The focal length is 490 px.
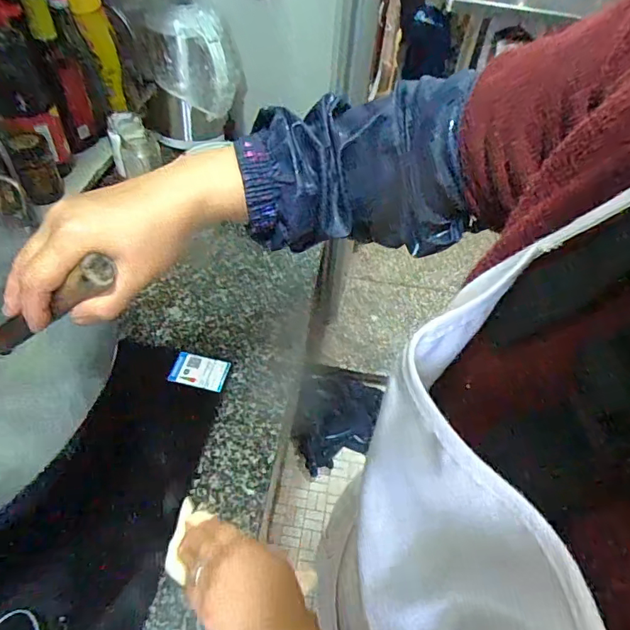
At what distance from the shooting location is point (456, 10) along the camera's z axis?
215.2cm

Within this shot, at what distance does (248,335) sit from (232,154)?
363 millimetres

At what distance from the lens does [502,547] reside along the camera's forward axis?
0.158m

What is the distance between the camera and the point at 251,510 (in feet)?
1.695

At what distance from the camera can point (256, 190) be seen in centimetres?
33.4

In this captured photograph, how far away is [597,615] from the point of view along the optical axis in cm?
12.7

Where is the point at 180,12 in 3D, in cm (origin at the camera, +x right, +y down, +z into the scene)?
(-21.8, -48.9, 79.6)

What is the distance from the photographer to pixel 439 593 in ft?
0.607

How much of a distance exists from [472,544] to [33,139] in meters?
0.806

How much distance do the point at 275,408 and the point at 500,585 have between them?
45.7cm

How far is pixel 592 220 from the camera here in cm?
17.6

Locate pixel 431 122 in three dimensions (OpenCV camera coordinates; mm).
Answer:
(75, -124, 318)

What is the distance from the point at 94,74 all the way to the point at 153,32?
4.73 inches

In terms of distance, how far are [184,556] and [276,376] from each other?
23.2 centimetres

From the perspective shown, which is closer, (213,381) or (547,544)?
(547,544)

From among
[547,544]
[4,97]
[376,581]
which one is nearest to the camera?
[547,544]

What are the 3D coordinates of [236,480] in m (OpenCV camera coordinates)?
(-0.085, 0.179, 0.535)

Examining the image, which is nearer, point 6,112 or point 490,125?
point 490,125

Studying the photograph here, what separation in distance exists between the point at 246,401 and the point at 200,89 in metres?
0.552

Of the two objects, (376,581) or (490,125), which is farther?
(490,125)

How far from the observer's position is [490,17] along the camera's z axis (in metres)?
2.214

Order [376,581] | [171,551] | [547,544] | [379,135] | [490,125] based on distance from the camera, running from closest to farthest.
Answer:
[547,544]
[376,581]
[490,125]
[379,135]
[171,551]

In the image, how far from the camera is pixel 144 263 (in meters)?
0.315
